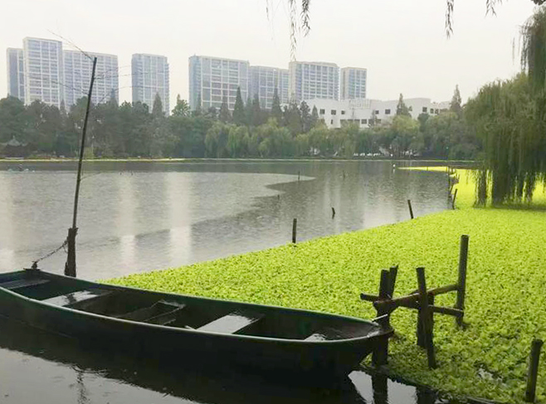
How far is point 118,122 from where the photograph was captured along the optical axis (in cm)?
6645

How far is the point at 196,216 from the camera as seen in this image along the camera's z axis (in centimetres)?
1868

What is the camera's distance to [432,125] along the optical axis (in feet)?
219

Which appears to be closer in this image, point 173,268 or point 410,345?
point 410,345

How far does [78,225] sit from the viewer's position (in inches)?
647

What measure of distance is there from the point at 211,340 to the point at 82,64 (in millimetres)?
20552

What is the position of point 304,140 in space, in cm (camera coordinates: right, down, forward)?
(430, -848, 7394)

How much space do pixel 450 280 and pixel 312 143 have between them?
6662 centimetres

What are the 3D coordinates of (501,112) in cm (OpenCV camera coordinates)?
(775, -304, 1820)

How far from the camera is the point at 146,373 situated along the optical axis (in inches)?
208

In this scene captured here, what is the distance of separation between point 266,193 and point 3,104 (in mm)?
47741

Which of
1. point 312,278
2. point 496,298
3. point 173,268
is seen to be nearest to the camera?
point 496,298

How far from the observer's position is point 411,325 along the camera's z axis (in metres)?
5.89

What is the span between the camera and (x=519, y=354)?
5061 millimetres

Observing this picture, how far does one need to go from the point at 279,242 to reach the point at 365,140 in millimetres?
60232

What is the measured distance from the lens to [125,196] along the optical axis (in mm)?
25545

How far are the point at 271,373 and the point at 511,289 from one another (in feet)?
13.9

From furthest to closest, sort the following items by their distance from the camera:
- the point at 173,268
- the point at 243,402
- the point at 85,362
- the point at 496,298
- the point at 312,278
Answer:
the point at 173,268 → the point at 312,278 → the point at 496,298 → the point at 85,362 → the point at 243,402

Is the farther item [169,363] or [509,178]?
[509,178]

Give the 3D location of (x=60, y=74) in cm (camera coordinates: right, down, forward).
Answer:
(-912, -550, 2299)

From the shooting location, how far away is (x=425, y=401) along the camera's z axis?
452 centimetres

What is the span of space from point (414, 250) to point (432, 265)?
1.50 meters

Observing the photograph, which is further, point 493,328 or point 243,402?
point 493,328
